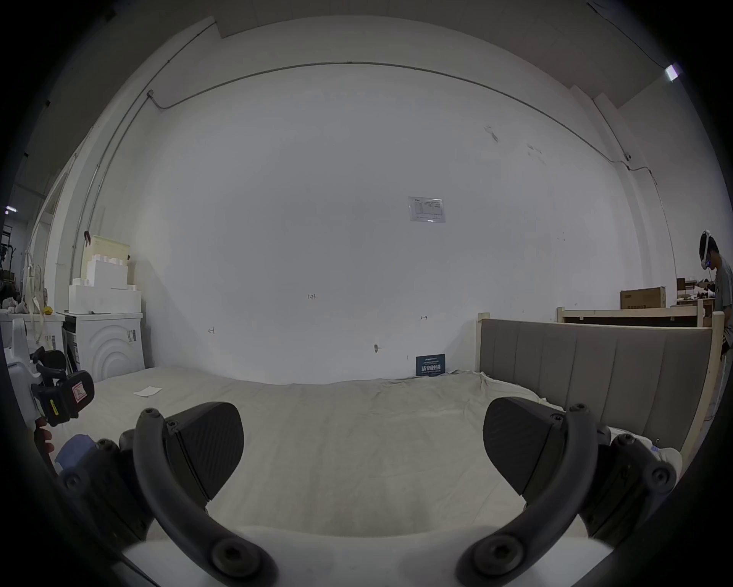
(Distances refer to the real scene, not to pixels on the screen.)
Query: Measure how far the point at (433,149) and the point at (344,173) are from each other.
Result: Approximately 25.5 inches.
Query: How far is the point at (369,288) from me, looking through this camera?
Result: Approximately 45.3 inches.
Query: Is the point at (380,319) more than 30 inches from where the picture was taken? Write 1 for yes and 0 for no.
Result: 1
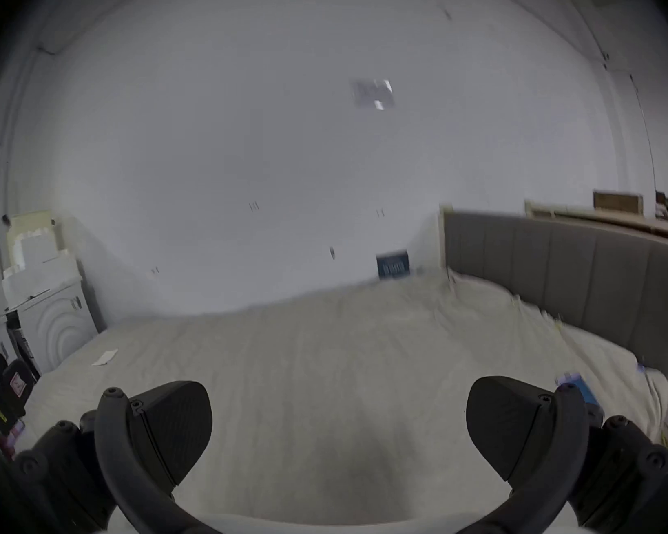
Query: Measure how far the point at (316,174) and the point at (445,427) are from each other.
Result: Approximately 41.7 inches.
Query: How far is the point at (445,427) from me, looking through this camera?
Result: Approximately 12.6 inches.
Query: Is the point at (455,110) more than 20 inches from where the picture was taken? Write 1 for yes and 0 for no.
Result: 1
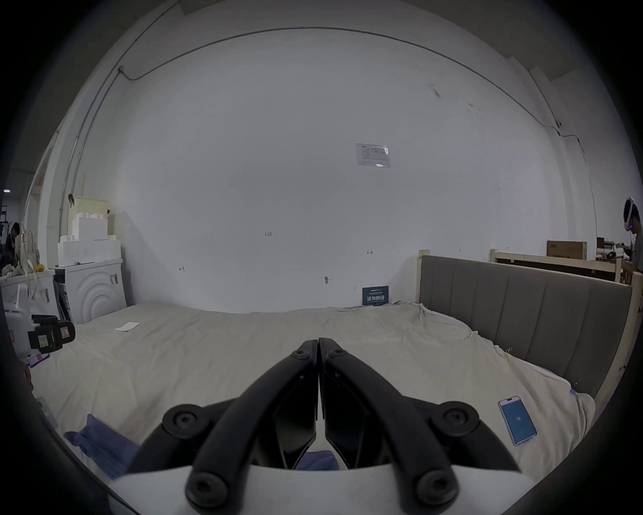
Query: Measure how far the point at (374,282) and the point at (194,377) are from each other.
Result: Approximately 40.9 inches.
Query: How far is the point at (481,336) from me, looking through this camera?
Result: Approximately 20.4 inches.
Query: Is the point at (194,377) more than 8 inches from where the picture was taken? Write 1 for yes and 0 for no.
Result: 1
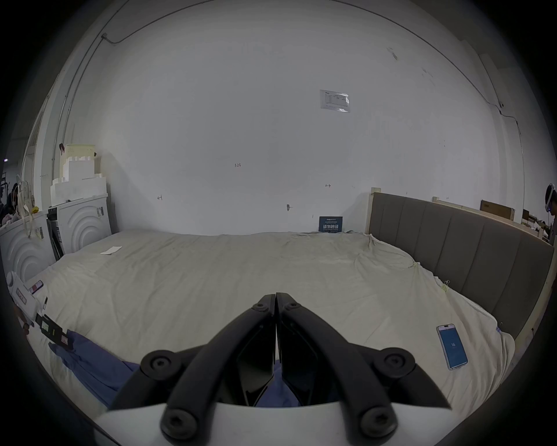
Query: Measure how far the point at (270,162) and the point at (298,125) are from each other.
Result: Approximately 12.4 inches.
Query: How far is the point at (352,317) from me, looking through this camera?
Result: Approximately 14.6 inches.
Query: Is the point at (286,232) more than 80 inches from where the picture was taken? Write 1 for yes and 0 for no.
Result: 0
